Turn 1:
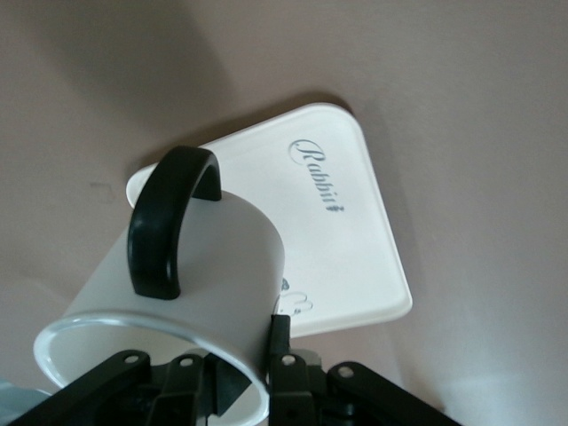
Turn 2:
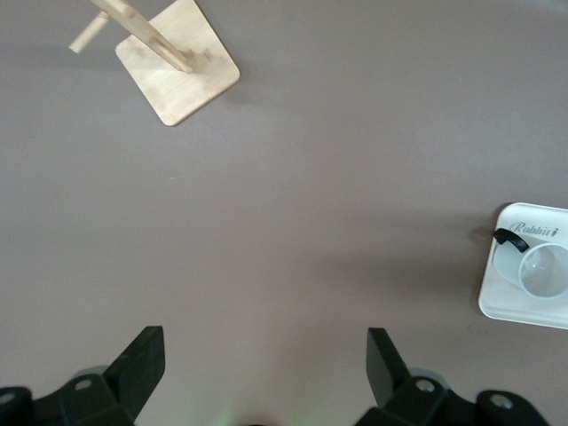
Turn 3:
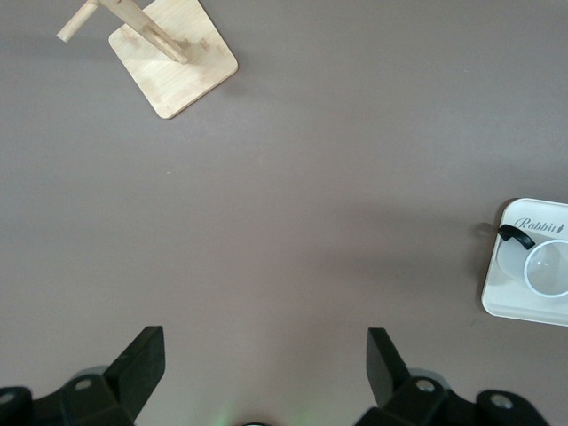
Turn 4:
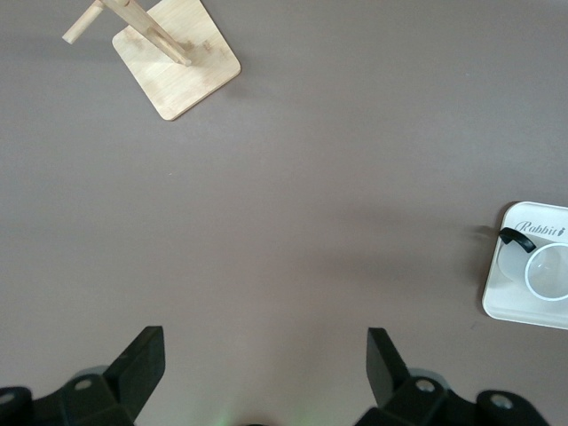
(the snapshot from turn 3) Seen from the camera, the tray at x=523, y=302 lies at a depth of 62.9 cm.
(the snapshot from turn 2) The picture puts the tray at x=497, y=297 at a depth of 64.0 cm.
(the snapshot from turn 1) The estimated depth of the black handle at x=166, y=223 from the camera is 11.3 cm.
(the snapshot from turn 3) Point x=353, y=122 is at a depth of 58.8 cm.
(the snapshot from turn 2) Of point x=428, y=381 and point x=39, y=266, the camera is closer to point x=428, y=381.
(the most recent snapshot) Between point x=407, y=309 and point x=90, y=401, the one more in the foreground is point x=90, y=401.
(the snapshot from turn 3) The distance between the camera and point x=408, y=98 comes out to 57.9 cm.
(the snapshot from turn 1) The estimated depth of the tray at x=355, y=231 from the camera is 34.7 cm.
